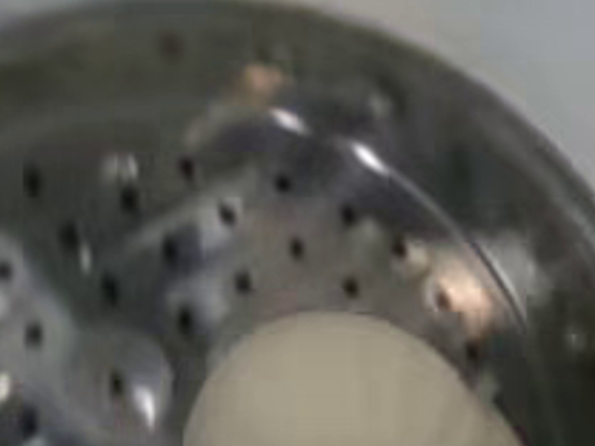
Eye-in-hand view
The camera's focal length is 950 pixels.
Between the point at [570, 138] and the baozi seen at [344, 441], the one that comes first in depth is the baozi seen at [344, 441].
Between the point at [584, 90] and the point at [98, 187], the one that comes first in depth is the point at [98, 187].
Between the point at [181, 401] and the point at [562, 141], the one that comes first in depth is the point at [181, 401].
